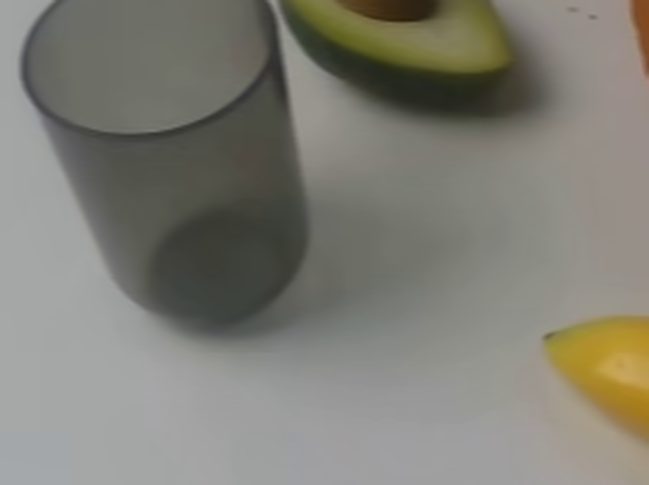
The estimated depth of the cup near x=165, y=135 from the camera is 0.387 m.
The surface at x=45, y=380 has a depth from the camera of 0.459 m.
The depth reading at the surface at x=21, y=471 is 0.440 m.
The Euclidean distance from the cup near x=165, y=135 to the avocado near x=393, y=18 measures 0.134 m.
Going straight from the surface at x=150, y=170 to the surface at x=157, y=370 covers 0.084 m.
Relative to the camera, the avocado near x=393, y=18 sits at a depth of 0.495 m.
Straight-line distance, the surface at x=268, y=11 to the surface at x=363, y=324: 0.104 m.
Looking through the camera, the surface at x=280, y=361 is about 0.455 m away.
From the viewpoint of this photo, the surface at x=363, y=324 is 0.460 m away.
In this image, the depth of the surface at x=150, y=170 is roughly 0.397 m.
